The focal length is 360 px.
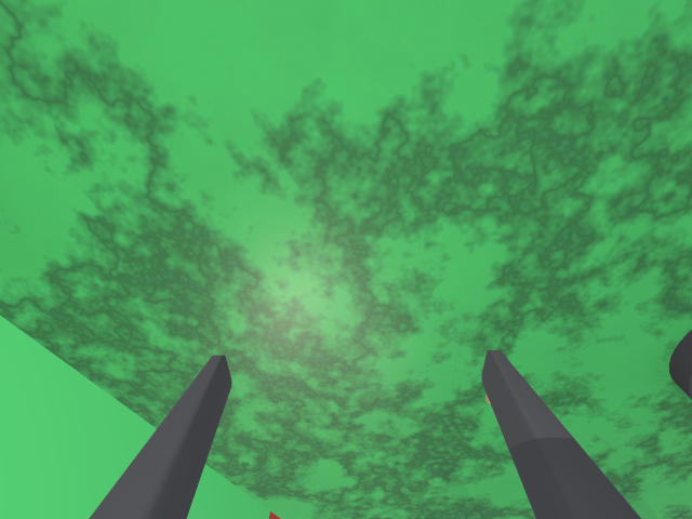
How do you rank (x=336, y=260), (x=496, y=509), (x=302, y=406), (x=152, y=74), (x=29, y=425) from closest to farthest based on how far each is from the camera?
(x=152, y=74)
(x=336, y=260)
(x=302, y=406)
(x=496, y=509)
(x=29, y=425)

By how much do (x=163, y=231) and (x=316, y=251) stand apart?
0.087 meters

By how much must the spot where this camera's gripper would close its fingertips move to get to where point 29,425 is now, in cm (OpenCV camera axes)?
(-37.9, 16.6, 32.2)

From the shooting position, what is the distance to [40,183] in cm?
19.1

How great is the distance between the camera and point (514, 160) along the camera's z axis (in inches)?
7.21

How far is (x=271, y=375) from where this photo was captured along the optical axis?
0.262 metres

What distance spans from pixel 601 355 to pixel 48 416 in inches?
23.52

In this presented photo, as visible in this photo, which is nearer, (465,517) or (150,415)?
(150,415)

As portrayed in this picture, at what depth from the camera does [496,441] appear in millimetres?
299

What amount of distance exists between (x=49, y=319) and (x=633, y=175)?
1.177ft

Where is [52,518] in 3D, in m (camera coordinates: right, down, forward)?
(-0.332, 0.293, 0.407)

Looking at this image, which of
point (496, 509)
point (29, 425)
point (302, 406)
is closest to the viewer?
point (302, 406)

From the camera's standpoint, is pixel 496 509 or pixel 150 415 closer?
pixel 150 415

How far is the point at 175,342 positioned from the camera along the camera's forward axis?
247mm

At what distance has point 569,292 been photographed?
0.224m

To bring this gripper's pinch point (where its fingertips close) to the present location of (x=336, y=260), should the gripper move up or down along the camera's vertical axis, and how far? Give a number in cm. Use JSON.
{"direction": "up", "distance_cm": 3.1}

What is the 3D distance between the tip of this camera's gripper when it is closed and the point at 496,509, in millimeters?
359

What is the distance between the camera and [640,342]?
243 millimetres

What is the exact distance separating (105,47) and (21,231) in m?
0.121

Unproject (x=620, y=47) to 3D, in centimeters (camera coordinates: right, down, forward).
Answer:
(12.1, -9.3, 15.8)

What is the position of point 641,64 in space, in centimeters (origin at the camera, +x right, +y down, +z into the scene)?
(13.3, -8.8, 16.1)

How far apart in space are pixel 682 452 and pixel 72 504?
63.7 centimetres

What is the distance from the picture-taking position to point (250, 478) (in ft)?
1.081

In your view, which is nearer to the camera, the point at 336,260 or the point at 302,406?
the point at 336,260

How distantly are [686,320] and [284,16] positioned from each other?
297mm

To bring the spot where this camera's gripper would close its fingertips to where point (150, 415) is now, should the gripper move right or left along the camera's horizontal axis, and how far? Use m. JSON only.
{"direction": "left", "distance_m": 0.158}

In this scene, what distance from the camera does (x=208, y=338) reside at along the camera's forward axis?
24.5cm
